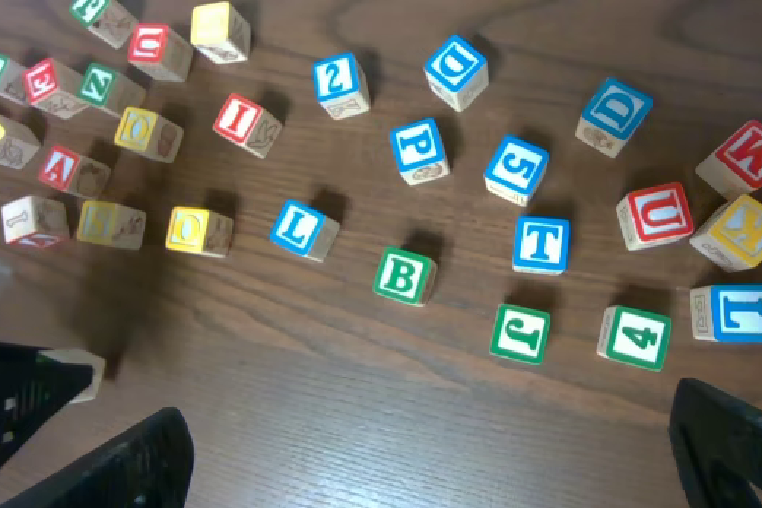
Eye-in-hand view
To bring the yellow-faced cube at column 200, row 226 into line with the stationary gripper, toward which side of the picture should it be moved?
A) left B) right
B) right
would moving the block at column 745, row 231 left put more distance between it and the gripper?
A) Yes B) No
B) No
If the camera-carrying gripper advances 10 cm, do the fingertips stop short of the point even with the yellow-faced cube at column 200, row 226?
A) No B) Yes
B) Yes
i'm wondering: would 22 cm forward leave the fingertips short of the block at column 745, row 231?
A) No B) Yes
A) No
